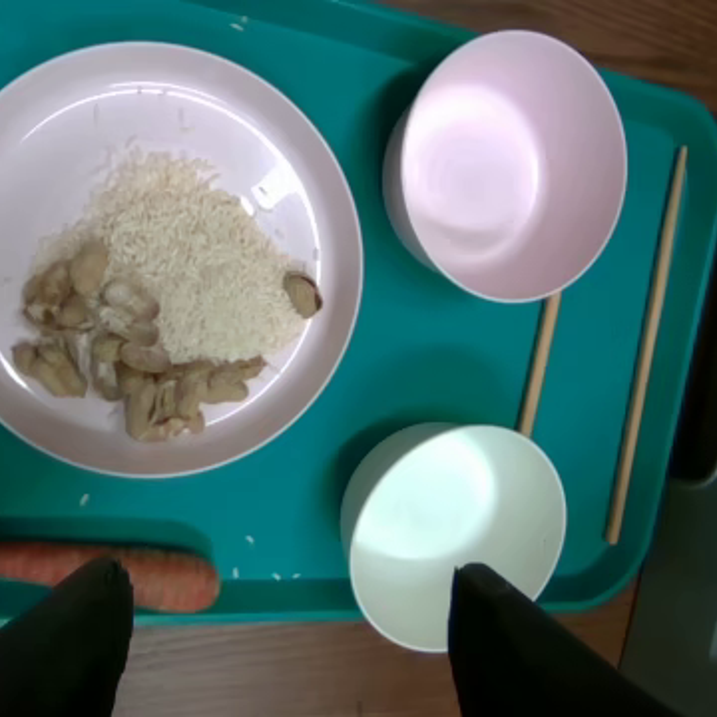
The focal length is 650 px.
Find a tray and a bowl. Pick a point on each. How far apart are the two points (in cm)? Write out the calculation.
Tray: pixel (435, 367), depth ≈ 34.8 cm
Bowl: pixel (504, 160), depth ≈ 33.6 cm
Difference across the image ≈ 11.3 cm
Depth difference = 34.8 - 33.6 = 1.2 cm
Total distance = √(difference across the image² + depth difference²) = √(11.3² + 1.2²) = 11.4 cm
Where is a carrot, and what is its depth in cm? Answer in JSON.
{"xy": [174, 576], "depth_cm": 30.4}
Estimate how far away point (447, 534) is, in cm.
35.9
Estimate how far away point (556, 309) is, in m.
0.360
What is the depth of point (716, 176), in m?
0.367
